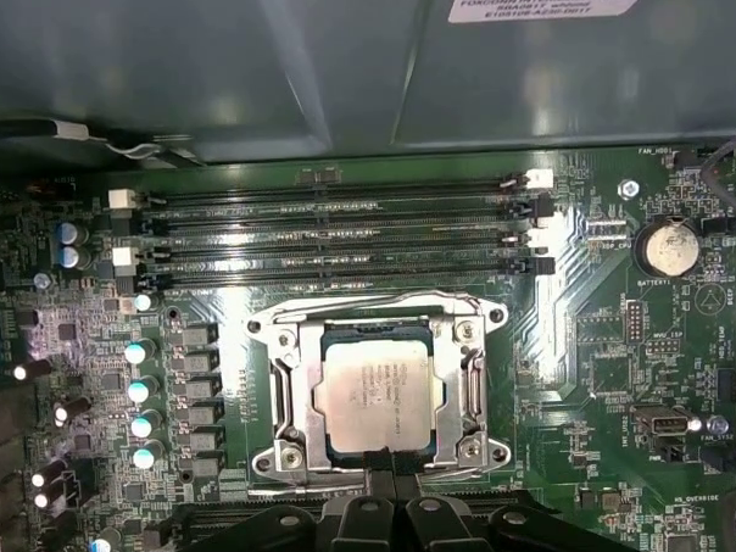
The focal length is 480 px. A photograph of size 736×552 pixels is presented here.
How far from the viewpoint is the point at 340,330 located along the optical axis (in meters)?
0.185

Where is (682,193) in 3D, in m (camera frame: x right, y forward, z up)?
(0.123, 0.189, 0.032)

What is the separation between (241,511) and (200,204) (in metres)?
0.125

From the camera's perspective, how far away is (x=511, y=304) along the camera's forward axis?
0.191 metres

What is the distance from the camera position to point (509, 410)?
0.193 meters

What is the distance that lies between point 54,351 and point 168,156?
9.2 centimetres

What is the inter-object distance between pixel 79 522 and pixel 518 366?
0.629ft

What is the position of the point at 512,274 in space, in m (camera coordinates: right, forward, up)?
(0.056, 0.186, 0.000)

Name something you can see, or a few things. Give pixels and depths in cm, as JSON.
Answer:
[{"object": "cpu", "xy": [378, 391], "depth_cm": 18.4}]

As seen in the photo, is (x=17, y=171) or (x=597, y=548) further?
(x=17, y=171)

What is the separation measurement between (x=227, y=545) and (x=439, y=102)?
117 millimetres

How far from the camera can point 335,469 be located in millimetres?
189

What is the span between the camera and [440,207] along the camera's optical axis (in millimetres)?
186

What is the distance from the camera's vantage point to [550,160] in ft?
0.615

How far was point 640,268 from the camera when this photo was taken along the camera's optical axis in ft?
0.623

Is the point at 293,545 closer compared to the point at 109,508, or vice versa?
the point at 293,545

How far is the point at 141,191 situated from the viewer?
0.181 m
